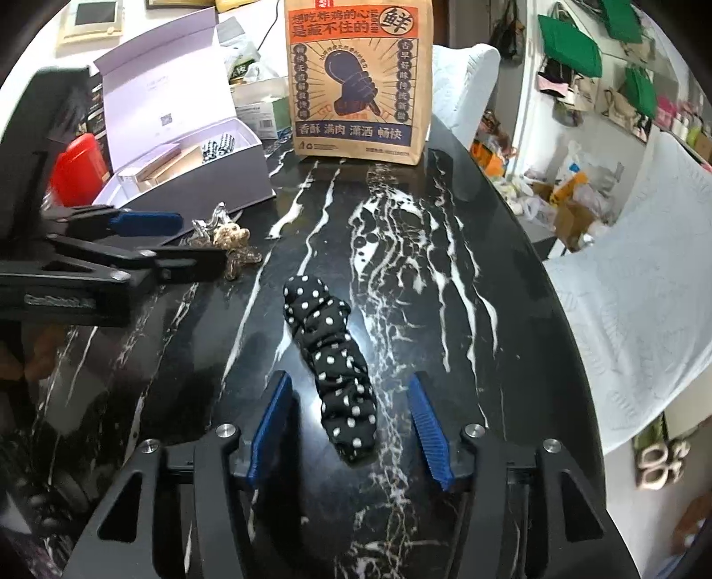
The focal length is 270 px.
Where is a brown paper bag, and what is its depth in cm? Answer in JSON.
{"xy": [332, 81], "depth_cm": 22.5}
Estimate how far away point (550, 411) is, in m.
0.110
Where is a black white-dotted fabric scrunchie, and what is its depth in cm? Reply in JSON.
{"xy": [317, 316], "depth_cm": 13.4}
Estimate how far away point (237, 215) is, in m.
0.236
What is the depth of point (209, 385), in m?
0.131
